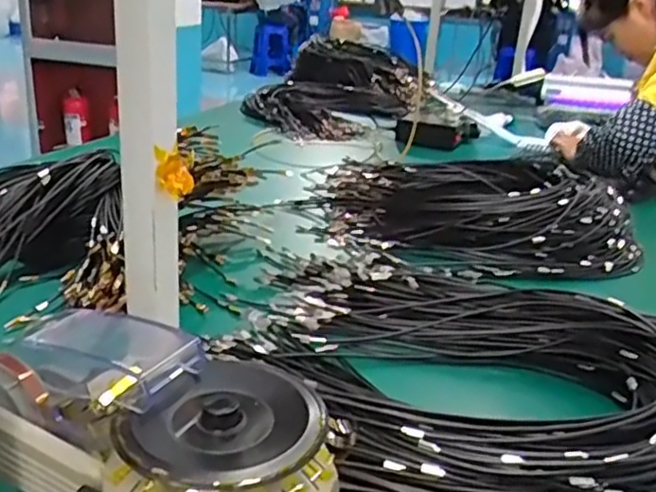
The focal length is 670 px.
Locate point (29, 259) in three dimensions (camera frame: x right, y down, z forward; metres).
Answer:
(-0.393, 0.018, 0.864)

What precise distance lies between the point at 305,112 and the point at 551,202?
97.8 cm

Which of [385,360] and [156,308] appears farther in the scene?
[385,360]

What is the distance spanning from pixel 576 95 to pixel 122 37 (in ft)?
6.463

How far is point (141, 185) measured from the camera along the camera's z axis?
19.12 inches

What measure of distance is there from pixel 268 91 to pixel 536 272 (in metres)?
1.362

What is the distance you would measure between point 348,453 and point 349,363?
192 mm

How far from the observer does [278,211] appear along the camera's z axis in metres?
1.169

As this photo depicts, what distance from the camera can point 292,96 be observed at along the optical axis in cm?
218.3

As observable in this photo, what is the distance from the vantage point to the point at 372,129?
74.27 inches

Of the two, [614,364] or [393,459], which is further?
[614,364]

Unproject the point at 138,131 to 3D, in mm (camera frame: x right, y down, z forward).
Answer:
(-134, -82, 469)

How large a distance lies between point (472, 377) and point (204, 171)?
52.1cm

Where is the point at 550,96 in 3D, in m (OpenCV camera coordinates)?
(0.761, -0.514, 2.317)

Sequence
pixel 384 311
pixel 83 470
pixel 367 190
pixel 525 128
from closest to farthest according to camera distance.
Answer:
pixel 83 470, pixel 384 311, pixel 367 190, pixel 525 128

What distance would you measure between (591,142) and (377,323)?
34.31 inches

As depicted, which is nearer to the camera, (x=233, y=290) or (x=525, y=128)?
(x=233, y=290)

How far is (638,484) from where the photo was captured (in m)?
0.492

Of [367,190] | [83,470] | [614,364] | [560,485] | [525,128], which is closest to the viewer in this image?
[83,470]

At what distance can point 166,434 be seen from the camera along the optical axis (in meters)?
0.359

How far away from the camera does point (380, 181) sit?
3.998ft

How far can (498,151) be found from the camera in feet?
5.806

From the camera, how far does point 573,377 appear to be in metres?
0.704
